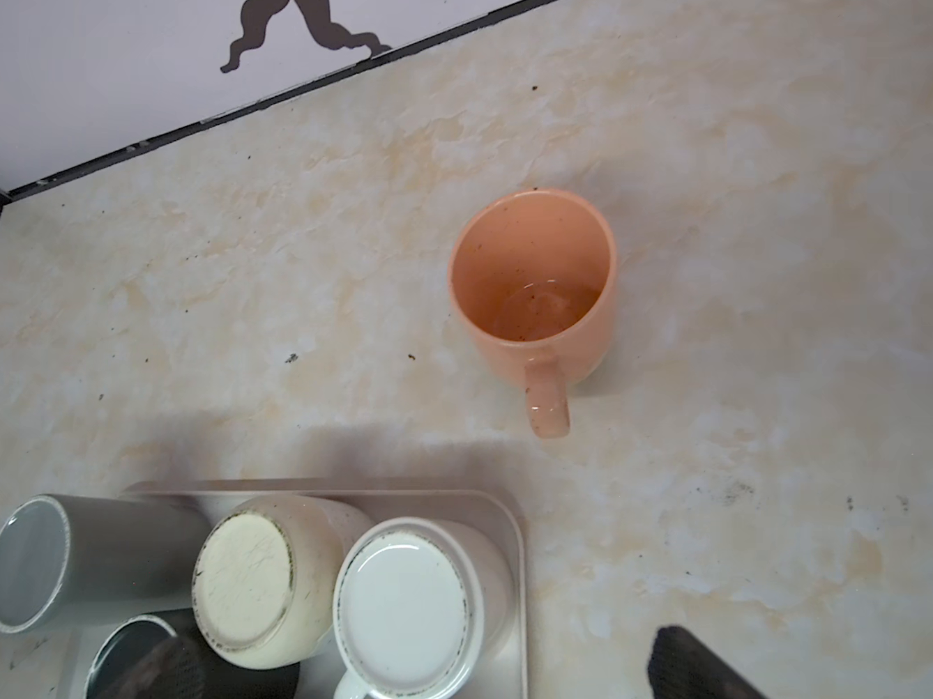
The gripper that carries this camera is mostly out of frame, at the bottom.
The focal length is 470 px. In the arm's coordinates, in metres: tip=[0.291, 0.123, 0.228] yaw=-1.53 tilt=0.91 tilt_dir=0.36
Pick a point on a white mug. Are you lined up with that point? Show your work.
White mug: at (422, 603)
Where the gripper would land if lowered straight down: (551, 611)
Error right in the picture ≈ -0.050 m
Error up in the picture ≈ 0.005 m
Picture right, in the arm's axes = (cos(yaw), sin(yaw)) = (cos(-1.53), sin(-1.53)) = (0.041, -0.999)
Picture up, in the arm's axes = (-sin(yaw), cos(yaw)) = (0.999, 0.041)
Move = error right · picture right + error up · picture up = -0.050 · (0.041, -0.999) + 0.005 · (0.999, 0.041) = (0.003, 0.050) m
Target = tip + move = (0.291, 0.123) + (0.003, 0.050) = (0.294, 0.173) m
Length of the move = √(0.003² + 0.050²) = 0.050 m
Lined up (within 0.02 m)? 0.050 ≥ 0.02, so no
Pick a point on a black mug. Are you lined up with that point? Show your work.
Black mug: at (245, 696)
Where the gripper would land if lowered straight down: (551, 611)
Error right in the picture ≈ -0.172 m
Error up in the picture ≈ -0.043 m
Picture right, in the arm's axes = (cos(yaw), sin(yaw)) = (cos(-1.53), sin(-1.53)) = (0.041, -0.999)
Picture up, in the arm's axes = (-sin(yaw), cos(yaw)) = (0.999, 0.041)
Move = error right · picture right + error up · picture up = -0.172 · (0.041, -0.999) + (-0.043) · (0.999, 0.041) = (-0.050, 0.170) m
Target = tip + move = (0.291, 0.123) + (-0.050, 0.170) = (0.241, 0.293) m
Length of the move = √((-0.050)² + 0.170²) = 0.177 m
Lined up (within 0.02 m)? 0.177 ≥ 0.02, so no
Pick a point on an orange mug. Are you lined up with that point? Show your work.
Orange mug: at (533, 255)
Where the gripper would land if lowered straight down: (551, 611)
Error right in the picture ≈ 0.016 m (as if seen from straight overhead; perspective puts the point's pixel left of the landing spot)
Error up in the picture ≈ 0.201 m
Picture right, in the arm's axes = (cos(yaw), sin(yaw)) = (cos(-1.53), sin(-1.53)) = (0.041, -0.999)
Picture up, in the arm's axes = (-sin(yaw), cos(yaw)) = (0.999, 0.041)
Move = error right · picture right + error up · picture up = 0.016 · (0.041, -0.999) + 0.201 · (0.999, 0.041) = (0.201, -0.008) m
Target = tip + move = (0.291, 0.123) + (0.201, -0.008) = (0.492, 0.115) m
Length of the move = √(0.201² + (-0.008)²) = 0.201 m
Lined up (within 0.02 m)? 0.201 ≥ 0.02, so no
